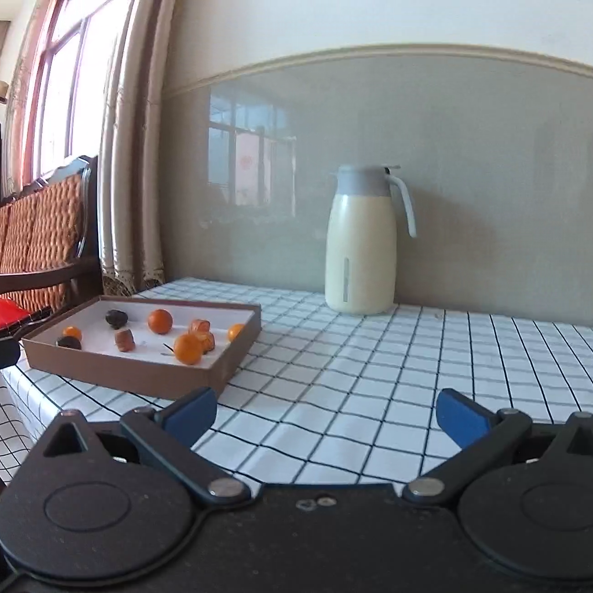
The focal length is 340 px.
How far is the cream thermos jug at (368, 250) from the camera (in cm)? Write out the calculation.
Real size ≈ 27.2 cm
Opposite edges: (360, 313), (381, 166)
Apparent size = √((381 − 360)² + (313 − 166)²) = 148 px
Depth = focal length × real size / apparent size = 340 × 27.2 / 148 = 62.5 cm
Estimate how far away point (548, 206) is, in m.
0.558
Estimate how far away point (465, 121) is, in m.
0.571
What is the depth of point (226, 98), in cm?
73.6
